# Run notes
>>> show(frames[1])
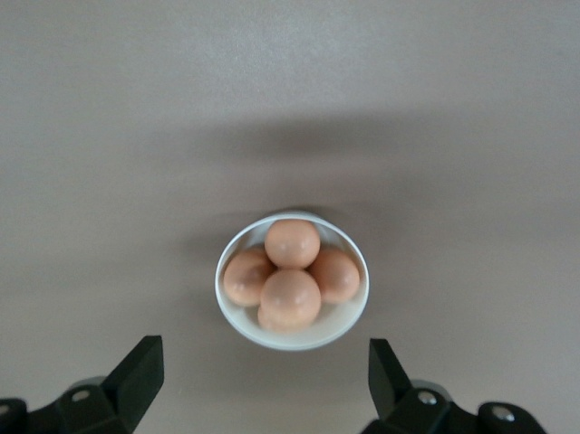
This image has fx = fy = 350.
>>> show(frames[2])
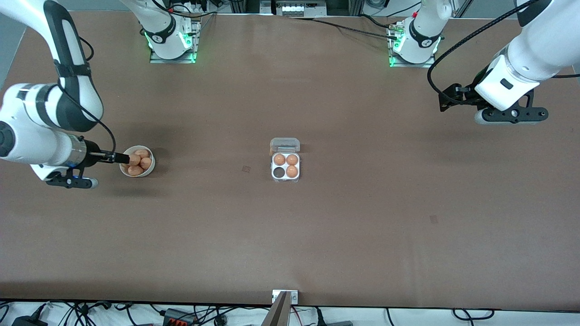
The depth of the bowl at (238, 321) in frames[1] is 29.0 cm.
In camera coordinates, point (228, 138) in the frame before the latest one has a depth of 28.1 cm.
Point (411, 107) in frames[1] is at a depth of 27.2 cm.
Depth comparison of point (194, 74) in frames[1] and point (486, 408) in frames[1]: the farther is point (194, 74) in frames[1].
